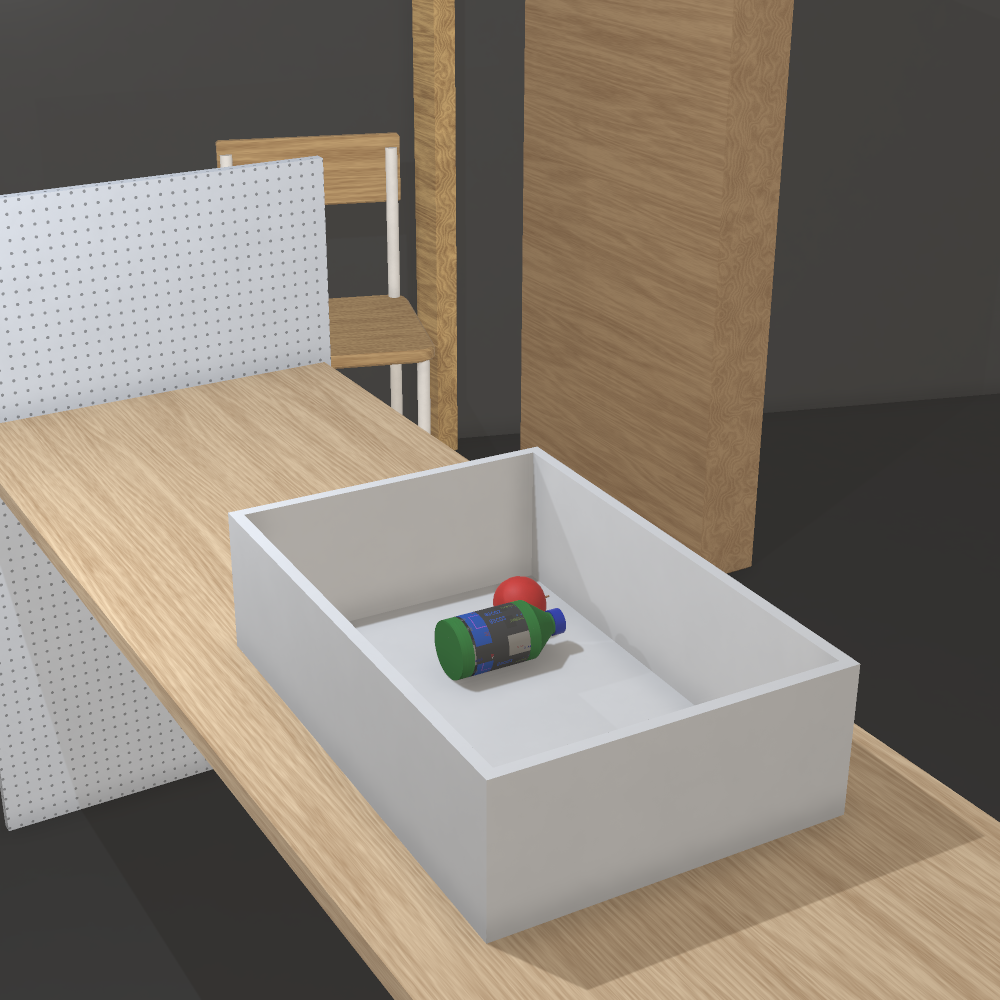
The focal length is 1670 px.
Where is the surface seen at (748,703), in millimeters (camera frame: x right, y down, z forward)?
(225, 184, 1513)

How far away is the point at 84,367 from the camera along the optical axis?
2597mm

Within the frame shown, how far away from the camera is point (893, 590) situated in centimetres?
364.1

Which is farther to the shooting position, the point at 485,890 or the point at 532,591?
the point at 532,591

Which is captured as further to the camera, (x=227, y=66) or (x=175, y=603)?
(x=227, y=66)

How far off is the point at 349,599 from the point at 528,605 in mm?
230

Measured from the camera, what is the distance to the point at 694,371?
3514 millimetres

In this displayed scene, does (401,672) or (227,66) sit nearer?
(401,672)

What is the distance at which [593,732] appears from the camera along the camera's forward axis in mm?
1766

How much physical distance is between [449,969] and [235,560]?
24.12 inches

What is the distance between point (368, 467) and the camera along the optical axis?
94.89 inches

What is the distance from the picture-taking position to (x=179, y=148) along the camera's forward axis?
12.954ft

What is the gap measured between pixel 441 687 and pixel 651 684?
9.17 inches

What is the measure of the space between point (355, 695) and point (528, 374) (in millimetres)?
2550

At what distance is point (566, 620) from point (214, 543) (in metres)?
0.498

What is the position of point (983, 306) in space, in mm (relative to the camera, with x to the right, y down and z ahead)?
(1334, -534, 4611)

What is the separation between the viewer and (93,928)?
259.8 cm

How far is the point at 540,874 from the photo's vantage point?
4.798ft

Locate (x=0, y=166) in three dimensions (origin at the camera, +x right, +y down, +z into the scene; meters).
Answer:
(-1.157, -0.773, 3.874)

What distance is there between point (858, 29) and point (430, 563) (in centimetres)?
271.3

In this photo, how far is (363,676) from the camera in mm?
1595

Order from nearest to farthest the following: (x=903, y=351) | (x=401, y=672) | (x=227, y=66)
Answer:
(x=401, y=672)
(x=227, y=66)
(x=903, y=351)

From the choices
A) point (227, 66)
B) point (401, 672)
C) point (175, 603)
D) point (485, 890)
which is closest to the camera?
point (485, 890)
